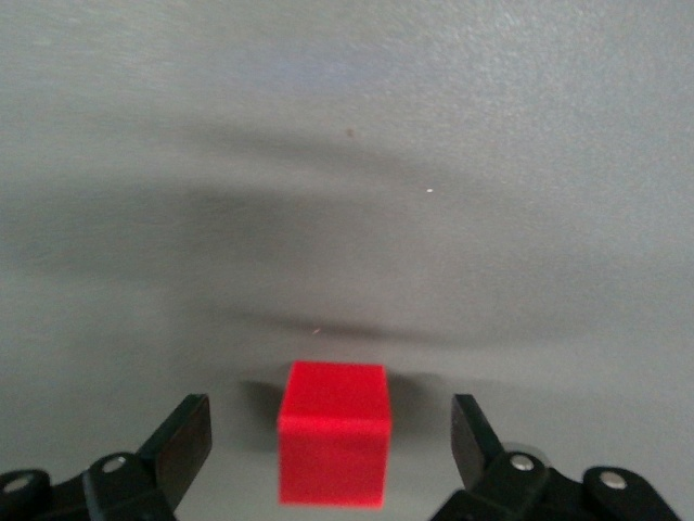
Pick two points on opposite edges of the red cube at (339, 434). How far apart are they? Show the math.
Actual size ≈ 3.4 cm
Endpoints: (277, 432), (389, 437)
Apparent size = √((389 - 277)² + (437 - 432)²) = 112 px
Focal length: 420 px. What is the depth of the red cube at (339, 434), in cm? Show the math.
Depth = focal length × actual size / apparent size = 420 × 3.4 / 112 = 12.8 cm
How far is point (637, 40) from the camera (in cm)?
13.8
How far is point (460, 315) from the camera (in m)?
0.160
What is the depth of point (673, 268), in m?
0.157
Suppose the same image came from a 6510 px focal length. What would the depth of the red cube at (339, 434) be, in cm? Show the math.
Depth = focal length × actual size / apparent size = 6510 × 3.4 / 112 = 197.6 cm
